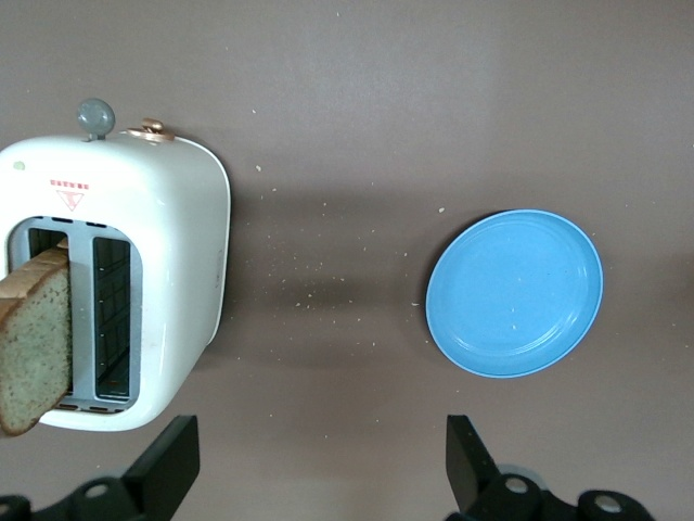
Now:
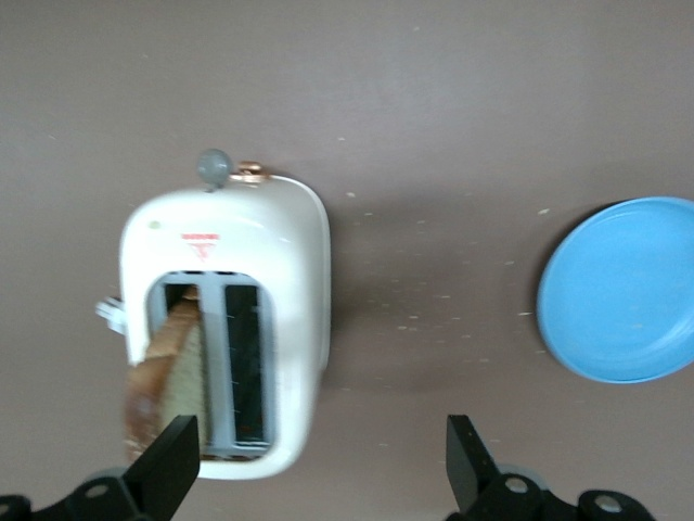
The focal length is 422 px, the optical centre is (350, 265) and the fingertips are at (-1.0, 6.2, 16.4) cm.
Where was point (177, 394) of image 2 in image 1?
[22, 337]
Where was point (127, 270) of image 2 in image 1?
out of view
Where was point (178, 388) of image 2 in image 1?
[24, 331]
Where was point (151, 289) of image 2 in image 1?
[13, 231]
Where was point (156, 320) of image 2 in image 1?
[18, 263]
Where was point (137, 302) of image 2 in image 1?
out of view
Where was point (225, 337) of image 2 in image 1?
[92, 288]
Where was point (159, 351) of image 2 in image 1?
[7, 292]
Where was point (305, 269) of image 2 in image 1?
[183, 234]
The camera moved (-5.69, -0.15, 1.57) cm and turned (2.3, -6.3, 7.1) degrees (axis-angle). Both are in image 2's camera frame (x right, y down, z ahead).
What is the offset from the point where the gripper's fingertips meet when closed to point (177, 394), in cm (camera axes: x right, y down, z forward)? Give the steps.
Same point in image 1: (22, 337)
Lens distortion: small
With the camera's turn undone = (22, 337) rotated by (-2.3, 6.3, -7.1) degrees = (100, 383)
Parallax in x = 100 - 177 = -77 px
Pixels from centre = 100 - 350 = -250 px
Depth = (focal length * move right - pixels from centre * move ahead) / parallax = (422 * (-5.69) - (-250) * 1.57) / (-77) = (-2401.18 - (-392.5)) / (-77) = -2008.68 / (-77) = 26.1 cm
Right of the camera: about -10.8 cm
Down from the camera: about 8.1 cm
Offset = (right, down, depth) - fingertips = (-10.8, 8.1, 26.1) - (-1.0, 6.2, 16.4) = (-9.8, 1.9, 9.7) cm
Between the fingers? no
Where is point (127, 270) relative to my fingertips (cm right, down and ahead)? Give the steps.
Same point in image 1: out of view, so can't triangulate
Estimated depth: about 27.9 cm
Right of the camera: about -14.9 cm
Down from the camera: about 0.4 cm
Offset = (right, down, depth) - fingertips = (-14.9, 0.4, 27.9) - (-1.0, 6.2, 16.4) = (-13.9, -5.8, 11.5) cm
Between the fingers? no
